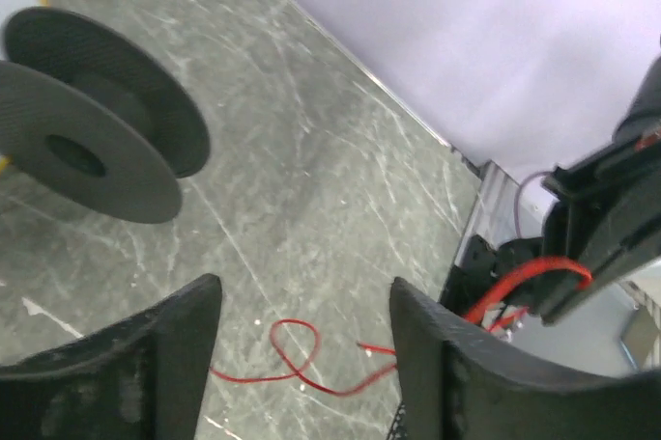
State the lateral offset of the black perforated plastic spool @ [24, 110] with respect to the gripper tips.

Taken left-right from the claw, the black perforated plastic spool @ [24, 110] is located 227 millimetres to the left.

